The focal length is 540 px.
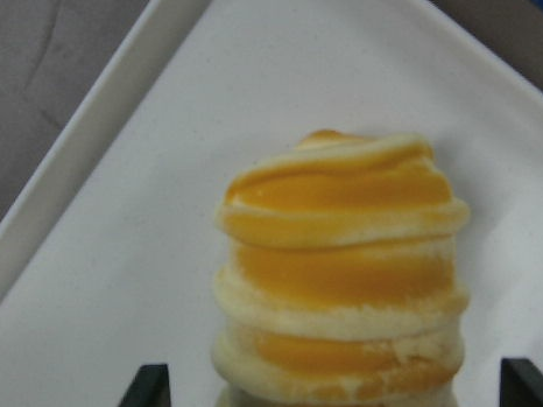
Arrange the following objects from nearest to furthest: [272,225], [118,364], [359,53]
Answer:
[272,225] < [359,53] < [118,364]

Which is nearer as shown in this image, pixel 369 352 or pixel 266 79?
pixel 369 352

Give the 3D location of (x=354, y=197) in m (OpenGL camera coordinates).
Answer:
(0.020, 0.001, -0.126)

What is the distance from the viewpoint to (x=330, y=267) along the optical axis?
126 millimetres

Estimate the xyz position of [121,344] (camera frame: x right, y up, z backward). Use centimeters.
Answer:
(-4.8, -4.5, -17.9)

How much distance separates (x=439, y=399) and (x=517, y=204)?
0.060 meters

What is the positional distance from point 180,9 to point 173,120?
0.032m

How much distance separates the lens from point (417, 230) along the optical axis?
12.8 centimetres

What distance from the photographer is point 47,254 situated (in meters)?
0.175

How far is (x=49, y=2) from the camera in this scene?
159mm

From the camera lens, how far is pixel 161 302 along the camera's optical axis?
174mm

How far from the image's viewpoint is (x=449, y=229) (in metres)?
0.133

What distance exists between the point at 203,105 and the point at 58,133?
0.046 m

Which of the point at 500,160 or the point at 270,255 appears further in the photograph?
the point at 500,160

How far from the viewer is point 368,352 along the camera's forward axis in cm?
12.8

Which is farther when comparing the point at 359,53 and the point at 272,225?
the point at 359,53

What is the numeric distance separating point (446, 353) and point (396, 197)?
41 millimetres

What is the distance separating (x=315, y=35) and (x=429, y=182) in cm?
5.3

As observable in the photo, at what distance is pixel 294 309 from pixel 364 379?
2.3cm

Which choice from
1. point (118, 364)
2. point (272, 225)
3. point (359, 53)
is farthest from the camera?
point (118, 364)

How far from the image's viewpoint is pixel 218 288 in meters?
0.141

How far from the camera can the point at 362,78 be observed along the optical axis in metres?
0.152

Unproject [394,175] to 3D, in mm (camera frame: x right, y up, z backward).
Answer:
(30, 7, -129)
